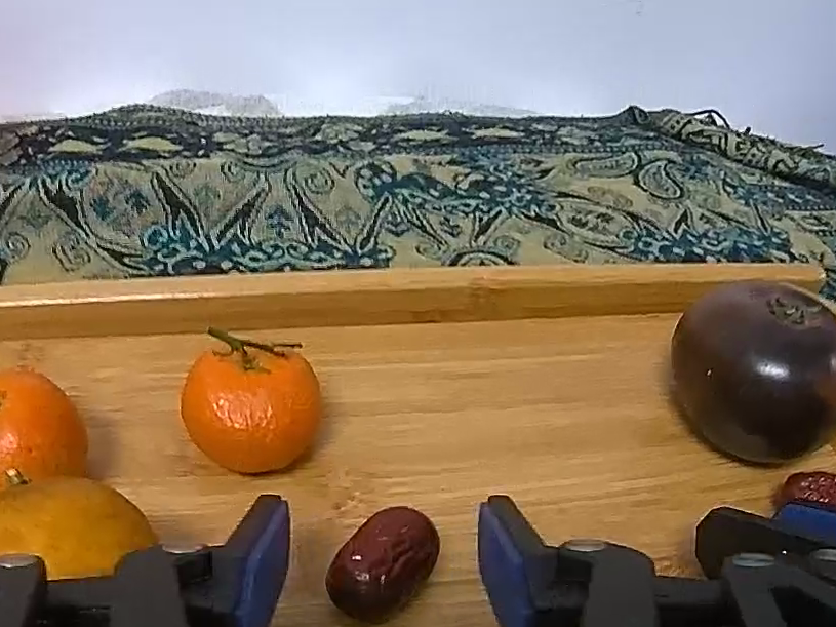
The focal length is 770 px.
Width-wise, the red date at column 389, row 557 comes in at 2 centimetres.
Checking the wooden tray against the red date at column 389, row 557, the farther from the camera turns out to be the wooden tray.
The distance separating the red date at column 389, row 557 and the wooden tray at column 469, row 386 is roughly 9 centimetres.
